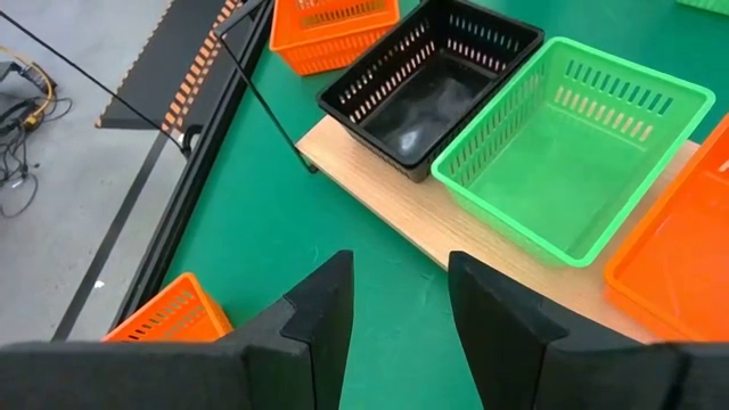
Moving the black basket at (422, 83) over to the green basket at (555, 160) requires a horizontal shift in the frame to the right.
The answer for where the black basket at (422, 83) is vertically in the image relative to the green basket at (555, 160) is up.
